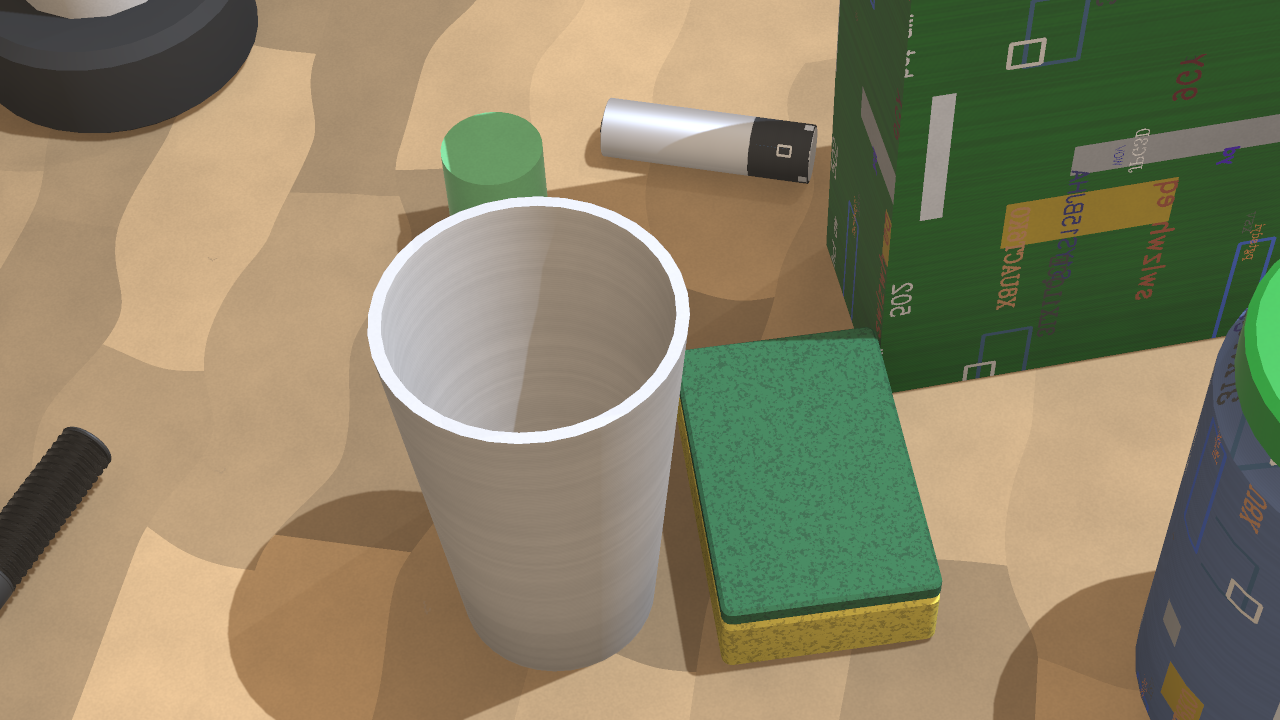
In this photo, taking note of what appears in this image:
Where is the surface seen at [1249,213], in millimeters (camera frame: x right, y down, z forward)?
(164, -39, 568)

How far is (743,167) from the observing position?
0.647m

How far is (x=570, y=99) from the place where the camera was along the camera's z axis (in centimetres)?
68.0

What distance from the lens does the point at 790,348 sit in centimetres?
57.9

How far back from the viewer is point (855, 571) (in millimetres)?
533

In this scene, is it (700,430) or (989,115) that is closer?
(989,115)

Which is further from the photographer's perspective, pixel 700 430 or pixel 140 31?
pixel 140 31

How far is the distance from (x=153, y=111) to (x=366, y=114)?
0.067 m

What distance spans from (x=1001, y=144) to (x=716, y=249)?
130 mm

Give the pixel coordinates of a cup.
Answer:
(537, 360)

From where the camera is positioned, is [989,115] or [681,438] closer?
[989,115]

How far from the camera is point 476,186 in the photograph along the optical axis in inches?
23.66

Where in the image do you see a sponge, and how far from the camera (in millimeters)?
[805, 497], 547 millimeters

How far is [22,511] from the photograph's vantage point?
562mm

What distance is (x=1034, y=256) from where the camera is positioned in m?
0.565

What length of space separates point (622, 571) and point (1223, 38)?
19.5 cm

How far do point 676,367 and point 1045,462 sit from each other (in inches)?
6.24

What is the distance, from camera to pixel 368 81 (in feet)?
2.259

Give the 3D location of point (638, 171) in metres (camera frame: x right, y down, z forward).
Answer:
(0.000, -0.059, 0.659)
